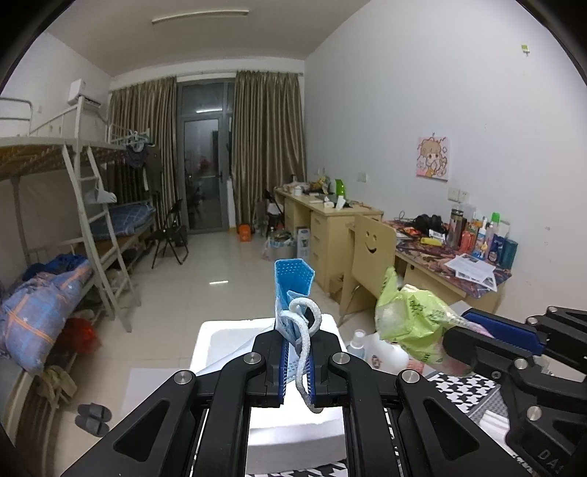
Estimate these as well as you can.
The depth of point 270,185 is 11.5 feet.
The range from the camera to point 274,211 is 9.9 feet.
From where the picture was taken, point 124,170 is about 8.7 feet away.
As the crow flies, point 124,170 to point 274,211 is 8.4 feet.
